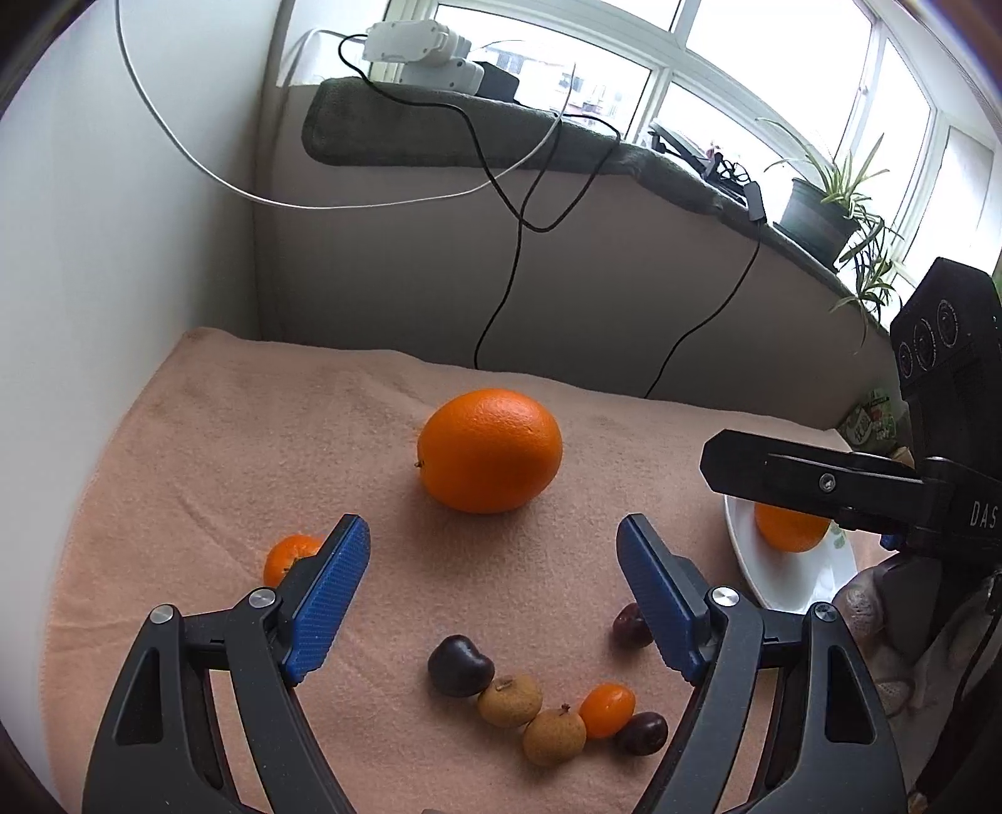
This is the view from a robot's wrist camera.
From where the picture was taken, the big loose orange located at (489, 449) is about 173 mm away.
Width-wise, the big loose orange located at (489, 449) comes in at 73 mm.
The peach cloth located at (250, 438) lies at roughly 191 mm from the camera.
